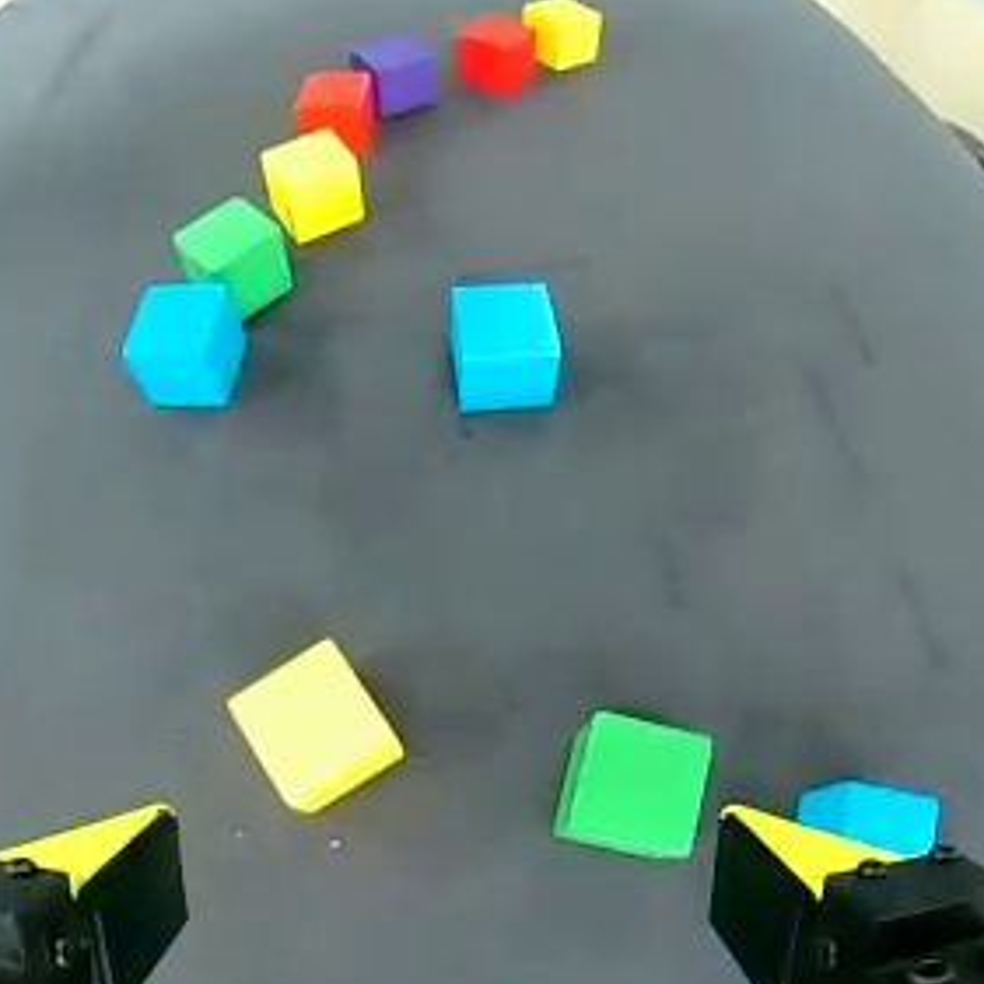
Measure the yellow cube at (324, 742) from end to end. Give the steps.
Physical size ≈ 3.2 cm
Edge pixels: (279, 671), (352, 787)
Size in the image = √((352 − 279)² + (787 − 671)²) = 137 px
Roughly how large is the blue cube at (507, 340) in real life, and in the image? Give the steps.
Physical size ≈ 3.9 cm
Edge pixels: (507, 285), (507, 407)
Size in the image = 407 − 285 = 122 px
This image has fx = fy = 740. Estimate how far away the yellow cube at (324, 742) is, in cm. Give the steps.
Distance from the camera = focal length × physical size / size in the image = 740 × 3.2 / 137 = 17.3 cm
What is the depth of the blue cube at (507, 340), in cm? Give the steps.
Distance from the camera = focal length × physical size / size in the image = 740 × 3.9 / 122 = 23.7 cm
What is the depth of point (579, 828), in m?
0.158
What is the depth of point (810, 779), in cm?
19.0
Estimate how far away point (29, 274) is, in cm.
26.5
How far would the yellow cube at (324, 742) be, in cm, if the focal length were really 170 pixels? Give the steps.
Distance from the camera = focal length × physical size / size in the image = 170 × 3.2 / 137 = 4.0 cm
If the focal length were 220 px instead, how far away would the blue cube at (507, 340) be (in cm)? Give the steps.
Distance from the camera = focal length × physical size / size in the image = 220 × 3.9 / 122 = 7.0 cm
